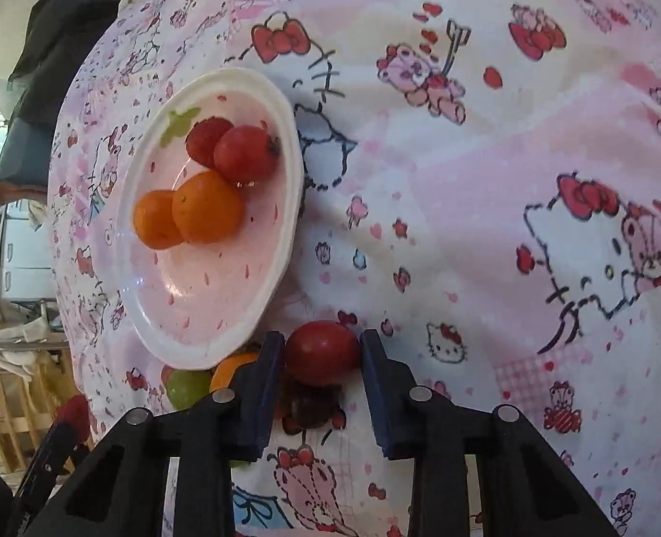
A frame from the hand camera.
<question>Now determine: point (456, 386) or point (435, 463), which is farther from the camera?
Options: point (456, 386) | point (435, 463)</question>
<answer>point (456, 386)</answer>
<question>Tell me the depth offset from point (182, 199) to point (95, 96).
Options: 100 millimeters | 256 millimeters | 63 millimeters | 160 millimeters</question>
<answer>160 millimeters</answer>
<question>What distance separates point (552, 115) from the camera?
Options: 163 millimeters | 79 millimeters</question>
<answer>79 millimeters</answer>
